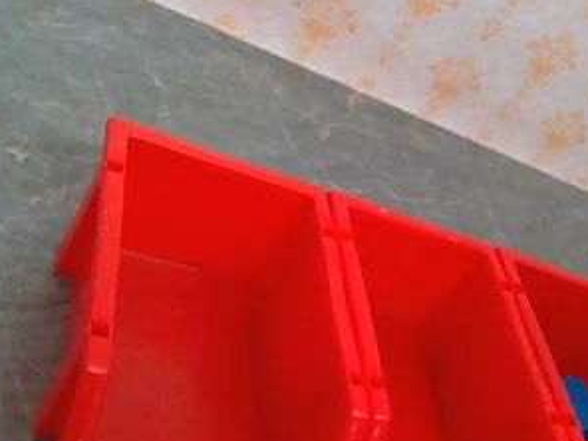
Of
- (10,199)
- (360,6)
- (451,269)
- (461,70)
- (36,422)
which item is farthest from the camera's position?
(461,70)

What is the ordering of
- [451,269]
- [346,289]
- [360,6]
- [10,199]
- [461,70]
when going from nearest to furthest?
[346,289] < [10,199] < [451,269] < [360,6] < [461,70]

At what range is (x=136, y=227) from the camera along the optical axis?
0.42 meters

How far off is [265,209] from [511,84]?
41.4 cm

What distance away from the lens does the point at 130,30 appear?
577 mm

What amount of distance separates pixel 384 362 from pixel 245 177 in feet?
0.49

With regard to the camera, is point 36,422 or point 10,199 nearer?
point 36,422

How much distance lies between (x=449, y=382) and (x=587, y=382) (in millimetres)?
122

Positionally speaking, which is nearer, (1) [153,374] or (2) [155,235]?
(1) [153,374]

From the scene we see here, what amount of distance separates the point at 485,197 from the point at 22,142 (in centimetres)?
39.6

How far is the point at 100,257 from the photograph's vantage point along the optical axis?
1.027ft

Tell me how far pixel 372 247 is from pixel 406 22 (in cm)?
31.1

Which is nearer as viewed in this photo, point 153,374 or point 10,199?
point 153,374

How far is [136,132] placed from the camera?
0.37 m

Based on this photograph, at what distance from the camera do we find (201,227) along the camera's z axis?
0.42 m

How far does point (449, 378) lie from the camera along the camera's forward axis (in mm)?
461

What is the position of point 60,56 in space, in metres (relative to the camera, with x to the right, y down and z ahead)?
(-0.149, -0.105, 0.517)

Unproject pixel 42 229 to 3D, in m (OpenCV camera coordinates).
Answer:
(-0.129, 0.005, 0.414)

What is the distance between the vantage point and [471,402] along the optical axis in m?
0.44

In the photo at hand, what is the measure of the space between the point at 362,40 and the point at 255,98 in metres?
0.14

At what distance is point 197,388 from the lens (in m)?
0.39

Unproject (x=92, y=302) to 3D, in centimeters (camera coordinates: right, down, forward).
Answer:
(-7.5, 3.1, 29.7)

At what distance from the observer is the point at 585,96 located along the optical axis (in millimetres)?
760
